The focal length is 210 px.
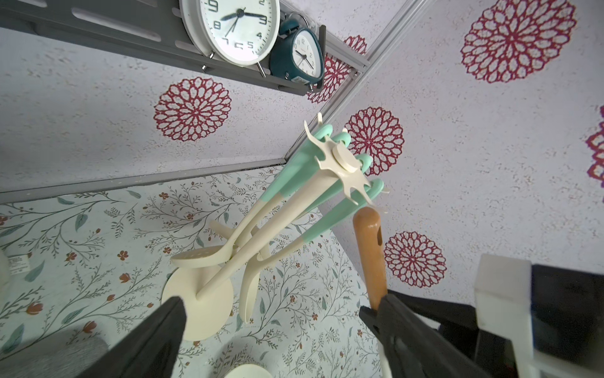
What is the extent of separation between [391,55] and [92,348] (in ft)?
2.853

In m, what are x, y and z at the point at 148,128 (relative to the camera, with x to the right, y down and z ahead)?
(-0.275, -0.109, 0.421)

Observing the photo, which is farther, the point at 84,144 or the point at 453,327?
the point at 84,144

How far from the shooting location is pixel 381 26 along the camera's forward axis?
0.558 meters

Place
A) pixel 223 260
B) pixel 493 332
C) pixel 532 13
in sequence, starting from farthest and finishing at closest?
pixel 532 13 → pixel 223 260 → pixel 493 332

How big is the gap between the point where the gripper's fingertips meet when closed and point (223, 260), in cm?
23.9

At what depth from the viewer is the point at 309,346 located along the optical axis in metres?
0.489

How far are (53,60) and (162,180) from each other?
0.950 feet

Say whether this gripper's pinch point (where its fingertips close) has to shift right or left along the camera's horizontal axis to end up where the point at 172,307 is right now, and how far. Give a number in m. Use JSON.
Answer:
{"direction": "left", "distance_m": 0.046}

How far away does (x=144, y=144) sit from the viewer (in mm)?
444

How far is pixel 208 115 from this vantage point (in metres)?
0.475

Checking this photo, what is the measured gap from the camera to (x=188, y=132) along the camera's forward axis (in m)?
0.485

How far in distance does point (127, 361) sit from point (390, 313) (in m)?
0.091

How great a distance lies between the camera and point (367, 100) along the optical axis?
2.222 ft

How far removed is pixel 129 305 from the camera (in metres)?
0.357

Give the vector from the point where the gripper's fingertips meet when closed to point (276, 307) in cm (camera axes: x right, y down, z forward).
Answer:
(-2.5, 21.4, 40.0)

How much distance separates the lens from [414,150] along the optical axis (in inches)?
24.16

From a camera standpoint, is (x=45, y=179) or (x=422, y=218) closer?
(x=45, y=179)

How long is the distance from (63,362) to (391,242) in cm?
77.8

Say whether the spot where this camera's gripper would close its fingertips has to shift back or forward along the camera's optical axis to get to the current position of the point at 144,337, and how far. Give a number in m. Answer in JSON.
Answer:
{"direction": "back", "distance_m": 0.026}

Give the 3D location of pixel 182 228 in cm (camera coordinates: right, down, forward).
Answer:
(-23.4, 8.6, 47.6)

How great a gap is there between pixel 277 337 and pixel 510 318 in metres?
0.449

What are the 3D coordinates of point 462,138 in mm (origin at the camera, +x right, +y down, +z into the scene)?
(447, -116, 536)

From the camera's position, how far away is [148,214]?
452mm

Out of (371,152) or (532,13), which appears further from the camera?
(371,152)

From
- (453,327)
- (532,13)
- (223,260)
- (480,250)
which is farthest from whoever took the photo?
(480,250)

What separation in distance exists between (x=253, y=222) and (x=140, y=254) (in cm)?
28.5
